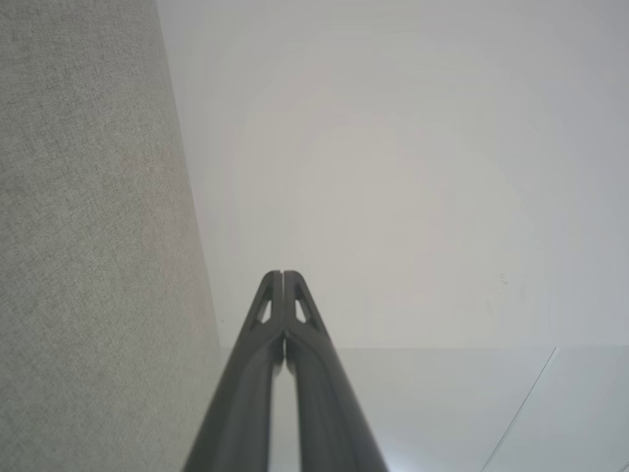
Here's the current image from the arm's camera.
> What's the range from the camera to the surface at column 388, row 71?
It's 0.480 metres away.
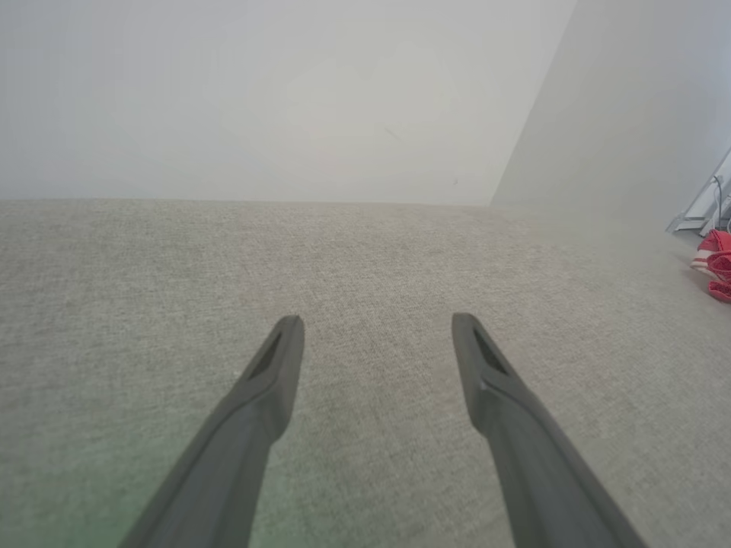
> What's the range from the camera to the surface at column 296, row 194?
It's 0.508 metres away.
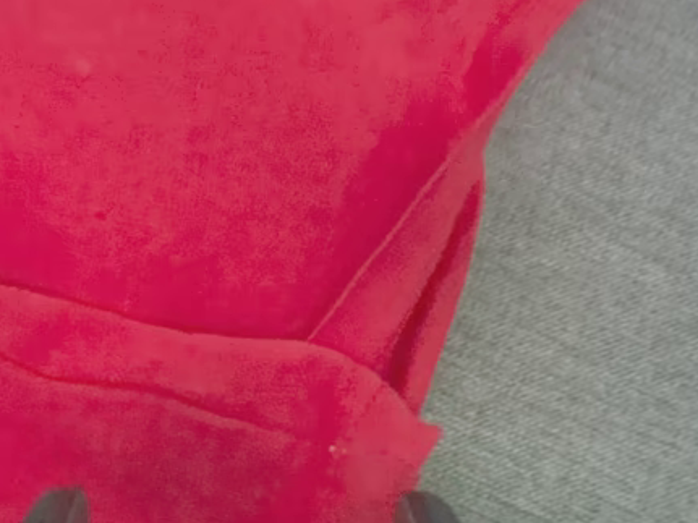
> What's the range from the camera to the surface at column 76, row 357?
It's 0.127 metres away.
